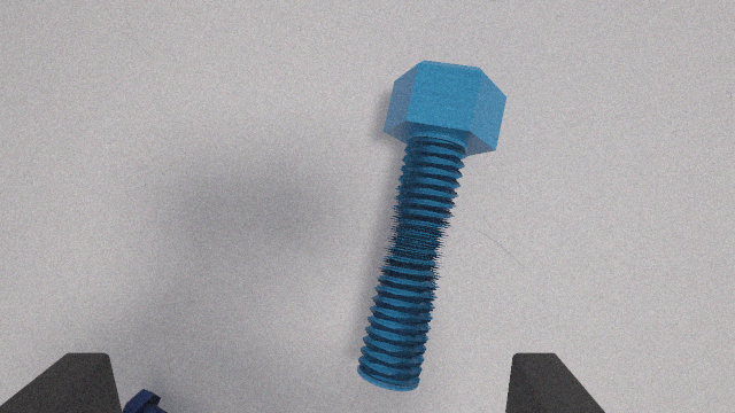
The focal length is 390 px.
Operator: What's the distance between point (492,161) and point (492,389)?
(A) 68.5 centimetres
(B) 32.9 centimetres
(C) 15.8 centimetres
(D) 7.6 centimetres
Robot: D
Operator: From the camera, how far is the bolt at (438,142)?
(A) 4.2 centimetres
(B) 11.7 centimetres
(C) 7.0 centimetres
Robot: B
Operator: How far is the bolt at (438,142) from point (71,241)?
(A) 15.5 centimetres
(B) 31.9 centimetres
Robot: A
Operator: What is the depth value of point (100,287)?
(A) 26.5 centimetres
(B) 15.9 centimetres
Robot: B
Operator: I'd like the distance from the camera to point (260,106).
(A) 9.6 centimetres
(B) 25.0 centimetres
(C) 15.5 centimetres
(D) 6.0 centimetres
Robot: C
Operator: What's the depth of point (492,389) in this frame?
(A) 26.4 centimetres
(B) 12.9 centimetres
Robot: B
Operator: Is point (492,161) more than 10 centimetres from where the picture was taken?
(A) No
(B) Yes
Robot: B
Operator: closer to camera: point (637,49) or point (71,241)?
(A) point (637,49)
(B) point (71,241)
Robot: A
